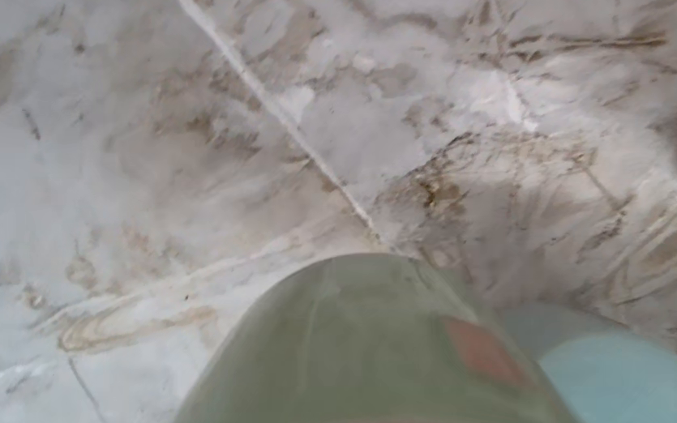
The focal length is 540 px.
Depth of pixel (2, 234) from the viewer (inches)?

Approximately 11.0 in.

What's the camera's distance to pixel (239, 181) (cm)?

I'd estimate 27.2 cm.

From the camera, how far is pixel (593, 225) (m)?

I'd say 0.258 m.

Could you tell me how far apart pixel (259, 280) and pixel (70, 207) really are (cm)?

Straight line: 9.9 cm.

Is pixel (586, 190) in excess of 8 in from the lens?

yes

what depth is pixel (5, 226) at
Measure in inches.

The camera is 11.0 in from pixel (5, 226).

